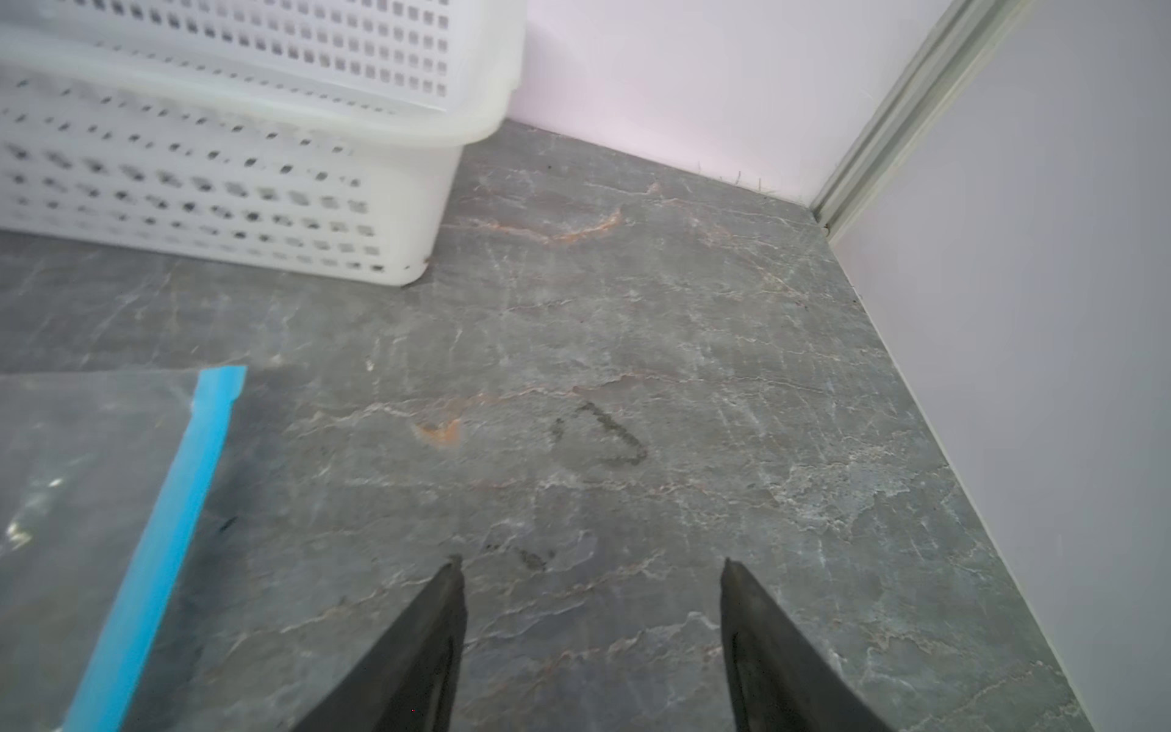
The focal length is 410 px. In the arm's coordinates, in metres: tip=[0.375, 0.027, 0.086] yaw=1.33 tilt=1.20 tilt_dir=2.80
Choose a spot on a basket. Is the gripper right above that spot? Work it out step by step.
Basket: pixel (258, 133)
Where the gripper would land: (538, 642)
Error right in the image ≈ -0.118 m
Error up in the image ≈ 0.118 m
Image right, in the arm's axes = (cos(yaw), sin(yaw)) = (cos(1.33), sin(1.33)) = (0.238, 0.971)
Image up, in the arm's axes = (-sin(yaw), cos(yaw)) = (-0.971, 0.238)
Move = error right * image right + error up * image up = -0.118 * (0.238, 0.971) + 0.118 * (-0.971, 0.238) = (-0.143, -0.086) m
Goal = tip + move = (0.375, 0.027) + (-0.143, -0.086) = (0.232, -0.059) m
Distance to move = sqrt((-0.143)^2 + (-0.086)^2) = 0.167 m
Lined up (within 0.02 m)? 0.167 >= 0.02, so no
